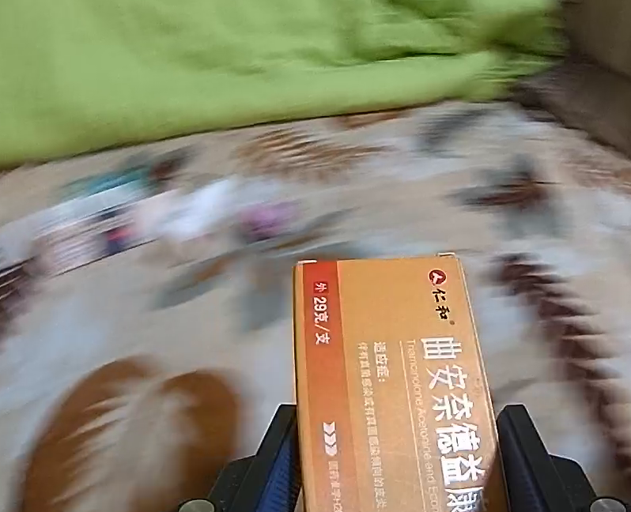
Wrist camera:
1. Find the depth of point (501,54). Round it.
That's 28 in.
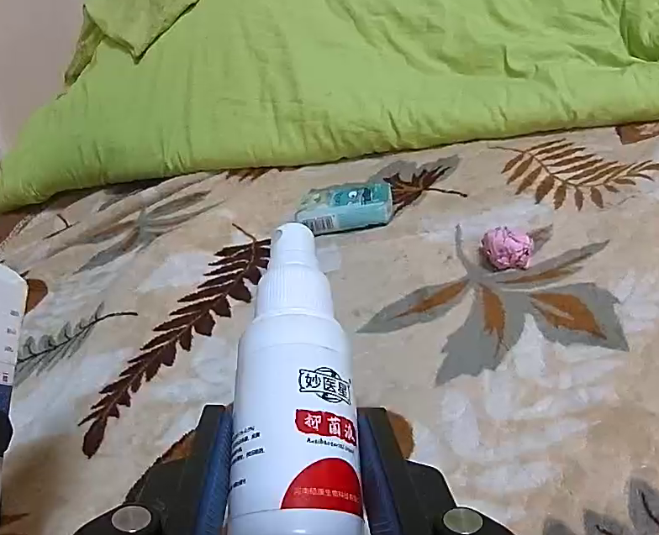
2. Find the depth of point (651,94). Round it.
That's 18 in.
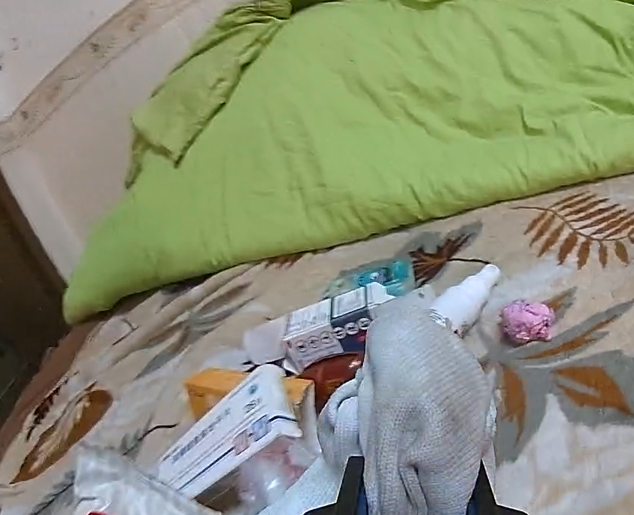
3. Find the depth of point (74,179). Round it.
That's 44 in.
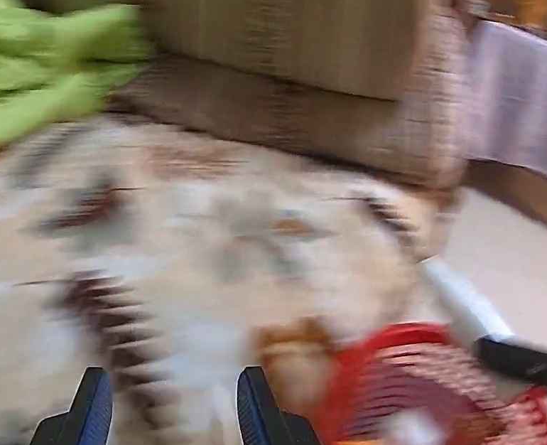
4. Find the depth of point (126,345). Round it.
That's 11 in.
